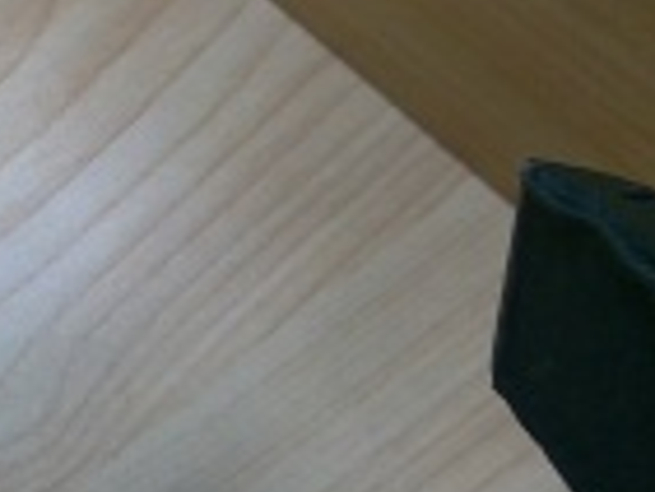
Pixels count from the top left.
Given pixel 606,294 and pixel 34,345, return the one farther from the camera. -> pixel 34,345
